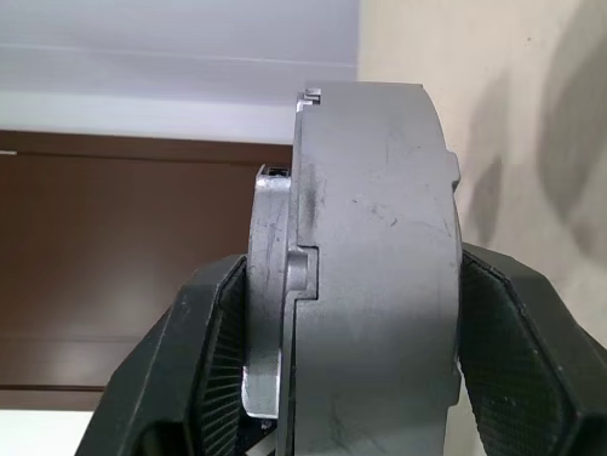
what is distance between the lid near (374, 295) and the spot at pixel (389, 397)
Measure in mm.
A string stretched from the lid near (374, 295) to the spot at pixel (389, 397) would measure 19 mm.
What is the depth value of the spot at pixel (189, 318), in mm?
The depth of the spot at pixel (189, 318) is 74 mm.
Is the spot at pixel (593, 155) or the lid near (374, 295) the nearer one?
Of the spot at pixel (593, 155) and the lid near (374, 295), the camera is closer to the lid near (374, 295).
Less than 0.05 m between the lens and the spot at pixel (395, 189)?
nope
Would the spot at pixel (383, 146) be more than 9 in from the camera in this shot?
nope
